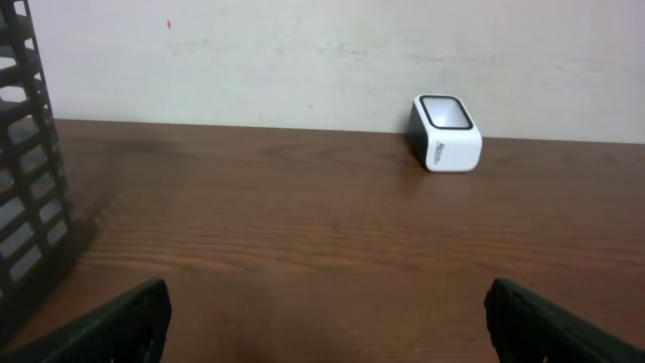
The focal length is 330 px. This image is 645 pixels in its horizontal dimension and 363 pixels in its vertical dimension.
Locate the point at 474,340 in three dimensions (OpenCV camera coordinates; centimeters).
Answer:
(12.4, 13.1, 26.8)

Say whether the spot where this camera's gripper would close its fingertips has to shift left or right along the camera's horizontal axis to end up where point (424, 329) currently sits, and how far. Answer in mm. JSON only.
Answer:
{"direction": "right", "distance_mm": 85}

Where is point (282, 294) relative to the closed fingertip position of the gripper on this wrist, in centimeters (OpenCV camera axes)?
(-3.6, 6.6, 19.3)

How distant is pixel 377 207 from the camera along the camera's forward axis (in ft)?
1.342

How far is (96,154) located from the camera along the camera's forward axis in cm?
45.1

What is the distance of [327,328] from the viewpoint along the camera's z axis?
265 millimetres

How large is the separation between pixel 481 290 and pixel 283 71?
1.444 feet

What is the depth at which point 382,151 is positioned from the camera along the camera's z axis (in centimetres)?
54.0

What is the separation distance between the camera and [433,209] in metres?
0.418

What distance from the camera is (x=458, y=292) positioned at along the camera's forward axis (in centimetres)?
30.9

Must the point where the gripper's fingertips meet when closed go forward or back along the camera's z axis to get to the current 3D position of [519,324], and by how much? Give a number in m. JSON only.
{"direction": "back", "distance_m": 0.022}

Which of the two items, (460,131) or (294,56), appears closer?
(460,131)

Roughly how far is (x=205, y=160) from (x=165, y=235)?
154 millimetres

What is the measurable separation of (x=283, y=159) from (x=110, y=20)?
357 mm

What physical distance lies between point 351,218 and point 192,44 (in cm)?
39.0

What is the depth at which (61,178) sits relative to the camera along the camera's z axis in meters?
0.261

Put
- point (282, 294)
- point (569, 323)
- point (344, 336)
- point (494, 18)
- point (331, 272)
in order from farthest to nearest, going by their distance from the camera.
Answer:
1. point (494, 18)
2. point (331, 272)
3. point (282, 294)
4. point (344, 336)
5. point (569, 323)

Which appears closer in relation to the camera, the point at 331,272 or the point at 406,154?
the point at 331,272

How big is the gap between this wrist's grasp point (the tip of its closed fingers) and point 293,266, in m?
0.227

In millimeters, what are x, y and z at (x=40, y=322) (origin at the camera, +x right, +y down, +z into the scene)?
(-214, 106, 245)

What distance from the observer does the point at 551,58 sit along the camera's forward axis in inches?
22.23

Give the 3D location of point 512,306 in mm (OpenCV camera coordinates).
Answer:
(45, 30, 77)

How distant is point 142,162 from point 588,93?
0.767m

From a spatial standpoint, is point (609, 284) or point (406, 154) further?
point (406, 154)

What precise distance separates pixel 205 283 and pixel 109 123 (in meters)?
0.397

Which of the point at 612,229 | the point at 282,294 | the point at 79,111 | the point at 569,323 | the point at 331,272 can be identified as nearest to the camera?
the point at 569,323

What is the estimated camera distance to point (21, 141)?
8.56 inches
